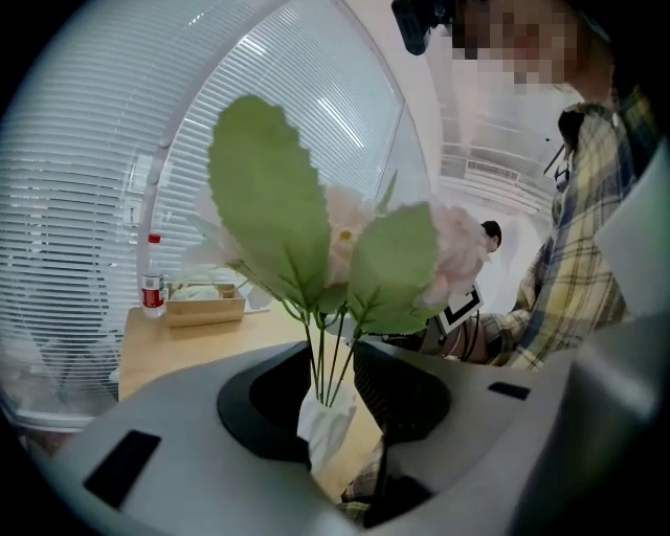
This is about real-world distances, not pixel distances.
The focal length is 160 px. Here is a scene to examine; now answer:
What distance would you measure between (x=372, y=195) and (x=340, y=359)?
3.278 ft

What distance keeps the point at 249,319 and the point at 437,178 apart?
338.8 cm

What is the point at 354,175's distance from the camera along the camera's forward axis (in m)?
0.821

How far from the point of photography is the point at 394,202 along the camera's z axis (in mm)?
1307

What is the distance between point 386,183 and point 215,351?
1.345 metres

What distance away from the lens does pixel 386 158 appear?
99.7cm

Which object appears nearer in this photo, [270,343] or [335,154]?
[270,343]

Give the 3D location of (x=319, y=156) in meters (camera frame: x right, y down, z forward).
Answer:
(-0.064, -0.491, 0.618)

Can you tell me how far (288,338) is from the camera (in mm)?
469

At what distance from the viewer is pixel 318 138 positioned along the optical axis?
57.4 cm

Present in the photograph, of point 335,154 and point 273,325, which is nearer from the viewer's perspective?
point 273,325

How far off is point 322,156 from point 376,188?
532 millimetres

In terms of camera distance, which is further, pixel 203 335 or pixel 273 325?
pixel 273 325

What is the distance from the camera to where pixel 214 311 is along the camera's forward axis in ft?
1.255

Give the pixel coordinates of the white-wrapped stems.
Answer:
(320, 421)

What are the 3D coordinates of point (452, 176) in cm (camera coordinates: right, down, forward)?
(225.1, -171.8, 233.9)

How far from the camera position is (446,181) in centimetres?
236.4

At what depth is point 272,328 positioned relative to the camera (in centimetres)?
49.5
